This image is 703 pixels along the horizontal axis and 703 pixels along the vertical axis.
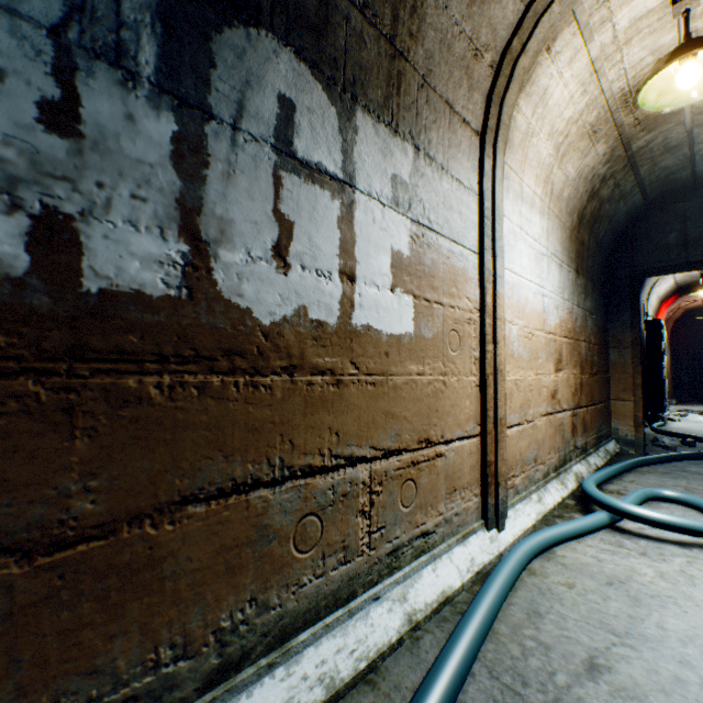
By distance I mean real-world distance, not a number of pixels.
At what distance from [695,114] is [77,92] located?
14.0ft

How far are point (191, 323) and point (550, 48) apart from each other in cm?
262

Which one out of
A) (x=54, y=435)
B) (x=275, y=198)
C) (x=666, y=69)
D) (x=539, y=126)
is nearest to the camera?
(x=54, y=435)

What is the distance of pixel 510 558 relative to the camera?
1.63m

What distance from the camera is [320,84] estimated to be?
3.82ft

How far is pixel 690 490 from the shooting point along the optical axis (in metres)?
2.88

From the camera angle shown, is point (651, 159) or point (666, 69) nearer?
point (666, 69)

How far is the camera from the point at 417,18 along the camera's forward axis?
1.50 meters

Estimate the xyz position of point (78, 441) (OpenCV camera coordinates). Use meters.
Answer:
(-0.54, 0.18, 0.69)

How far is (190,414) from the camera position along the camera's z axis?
33.1 inches

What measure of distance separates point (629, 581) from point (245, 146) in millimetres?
2337

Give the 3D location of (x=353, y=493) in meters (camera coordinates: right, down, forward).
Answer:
(0.01, 0.49, 1.21)

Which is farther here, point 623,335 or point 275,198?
point 623,335

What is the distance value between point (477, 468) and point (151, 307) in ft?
5.58

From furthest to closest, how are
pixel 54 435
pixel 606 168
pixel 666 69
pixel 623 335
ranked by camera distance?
1. pixel 623 335
2. pixel 606 168
3. pixel 666 69
4. pixel 54 435

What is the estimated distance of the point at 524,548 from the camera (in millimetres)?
1738

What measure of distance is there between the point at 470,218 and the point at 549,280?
135 centimetres

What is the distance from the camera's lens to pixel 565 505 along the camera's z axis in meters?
2.52

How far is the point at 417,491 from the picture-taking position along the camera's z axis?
1477mm

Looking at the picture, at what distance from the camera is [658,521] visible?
198 cm

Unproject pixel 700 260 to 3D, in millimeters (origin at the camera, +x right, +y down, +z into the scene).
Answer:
(3827, -994, 3857)

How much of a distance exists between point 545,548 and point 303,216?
79.1 inches

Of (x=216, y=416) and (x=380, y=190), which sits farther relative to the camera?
(x=380, y=190)
